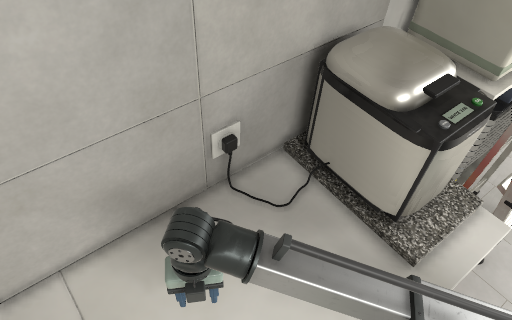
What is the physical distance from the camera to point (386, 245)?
95.7 cm

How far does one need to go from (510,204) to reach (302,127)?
1138 millimetres

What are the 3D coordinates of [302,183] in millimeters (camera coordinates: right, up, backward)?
(127, -64, -1075)

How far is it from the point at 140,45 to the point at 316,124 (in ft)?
1.660

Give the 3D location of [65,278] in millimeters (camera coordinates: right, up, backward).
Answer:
(-419, -260, -865)

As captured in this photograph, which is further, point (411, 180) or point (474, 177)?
point (474, 177)

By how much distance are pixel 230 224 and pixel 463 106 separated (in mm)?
566

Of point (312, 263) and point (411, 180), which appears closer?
point (312, 263)

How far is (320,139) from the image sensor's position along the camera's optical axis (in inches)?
40.00

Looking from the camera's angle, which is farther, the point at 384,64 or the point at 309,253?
the point at 384,64

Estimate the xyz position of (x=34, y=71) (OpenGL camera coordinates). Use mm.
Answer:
(-321, 128, -570)

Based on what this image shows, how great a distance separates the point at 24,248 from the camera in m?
0.769

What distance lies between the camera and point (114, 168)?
0.789 m

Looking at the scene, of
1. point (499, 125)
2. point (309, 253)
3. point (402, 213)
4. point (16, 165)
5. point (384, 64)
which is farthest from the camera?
point (499, 125)

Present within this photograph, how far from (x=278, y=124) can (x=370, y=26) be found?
360 millimetres

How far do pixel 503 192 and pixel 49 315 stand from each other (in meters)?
1.783

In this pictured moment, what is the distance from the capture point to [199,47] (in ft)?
2.409

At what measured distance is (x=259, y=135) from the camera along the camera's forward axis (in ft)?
3.435

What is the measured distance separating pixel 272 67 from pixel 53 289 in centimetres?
68.5

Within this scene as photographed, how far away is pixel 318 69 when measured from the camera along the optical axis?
40.54 inches

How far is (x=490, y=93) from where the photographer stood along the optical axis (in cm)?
102.9

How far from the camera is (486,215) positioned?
3.381 ft

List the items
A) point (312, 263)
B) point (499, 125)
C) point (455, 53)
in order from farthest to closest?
point (499, 125) → point (455, 53) → point (312, 263)
